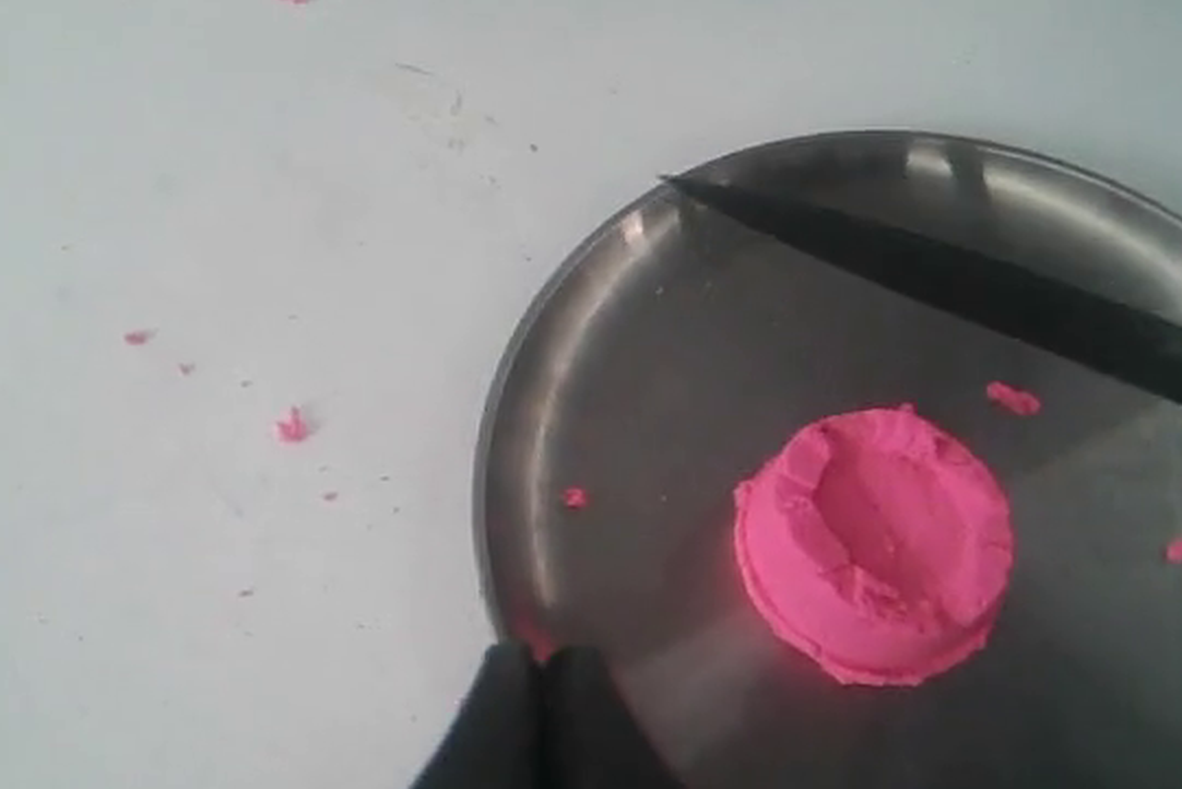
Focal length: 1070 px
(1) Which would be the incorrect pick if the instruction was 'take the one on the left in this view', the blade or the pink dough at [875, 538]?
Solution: the blade
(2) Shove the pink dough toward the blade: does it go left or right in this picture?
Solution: right
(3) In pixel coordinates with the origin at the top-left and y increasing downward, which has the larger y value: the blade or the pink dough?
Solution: the pink dough
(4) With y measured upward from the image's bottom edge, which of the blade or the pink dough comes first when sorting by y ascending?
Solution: the pink dough
